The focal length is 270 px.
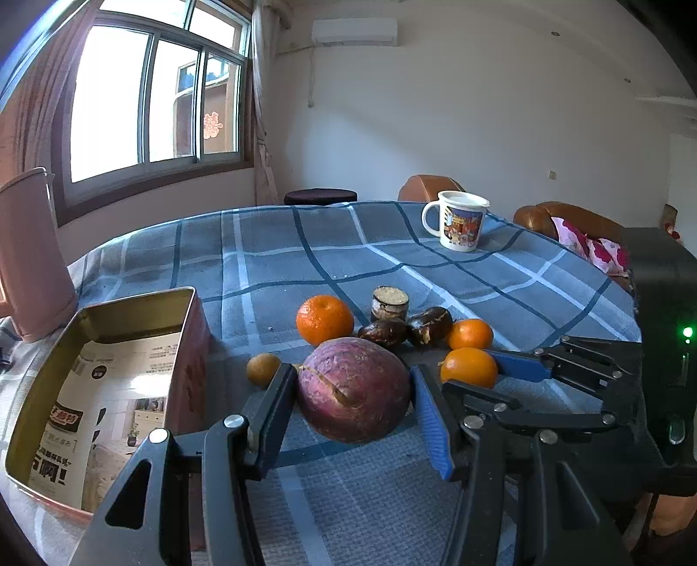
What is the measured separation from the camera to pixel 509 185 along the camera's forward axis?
2.151 metres

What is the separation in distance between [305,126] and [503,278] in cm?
252.9

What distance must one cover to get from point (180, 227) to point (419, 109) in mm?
2444

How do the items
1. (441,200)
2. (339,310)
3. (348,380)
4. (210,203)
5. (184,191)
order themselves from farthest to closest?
(210,203) → (184,191) → (441,200) → (339,310) → (348,380)

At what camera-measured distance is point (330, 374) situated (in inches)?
3.84

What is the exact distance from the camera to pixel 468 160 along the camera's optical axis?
6.940 ft

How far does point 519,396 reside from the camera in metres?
0.168

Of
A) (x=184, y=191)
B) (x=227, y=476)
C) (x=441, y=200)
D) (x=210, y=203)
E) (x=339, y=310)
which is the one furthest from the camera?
(x=210, y=203)

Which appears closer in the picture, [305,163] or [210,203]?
[210,203]

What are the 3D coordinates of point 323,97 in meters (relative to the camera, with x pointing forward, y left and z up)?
(1.995, 0.255, 1.917)

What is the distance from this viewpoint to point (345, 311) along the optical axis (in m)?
0.216

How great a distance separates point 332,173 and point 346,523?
266.0 centimetres

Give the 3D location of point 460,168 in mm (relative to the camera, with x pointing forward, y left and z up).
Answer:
(2173, -1044, 1255)

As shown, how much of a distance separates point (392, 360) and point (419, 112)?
262.3 cm

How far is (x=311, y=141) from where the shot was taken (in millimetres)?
2241

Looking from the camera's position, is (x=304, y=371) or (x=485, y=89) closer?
(x=304, y=371)

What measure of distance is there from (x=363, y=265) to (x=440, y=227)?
0.203 m

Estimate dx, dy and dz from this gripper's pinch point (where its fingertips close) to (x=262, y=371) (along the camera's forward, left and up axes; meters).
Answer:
(0.037, 0.059, -0.013)

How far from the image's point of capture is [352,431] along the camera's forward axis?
0.307 feet

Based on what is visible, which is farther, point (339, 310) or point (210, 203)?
point (210, 203)

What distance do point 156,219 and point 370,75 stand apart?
217.6 centimetres

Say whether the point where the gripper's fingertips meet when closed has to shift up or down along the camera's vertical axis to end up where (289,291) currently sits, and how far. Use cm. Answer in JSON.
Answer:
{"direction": "up", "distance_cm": 4.4}

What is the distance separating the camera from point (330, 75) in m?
1.858

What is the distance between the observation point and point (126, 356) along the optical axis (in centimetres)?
18.1

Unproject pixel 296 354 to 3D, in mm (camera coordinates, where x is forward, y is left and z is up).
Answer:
(210, 44, -44)

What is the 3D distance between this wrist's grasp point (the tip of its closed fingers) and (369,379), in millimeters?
36

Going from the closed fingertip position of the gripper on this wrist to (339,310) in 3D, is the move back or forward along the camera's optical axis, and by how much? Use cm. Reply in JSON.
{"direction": "forward", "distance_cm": 8.2}
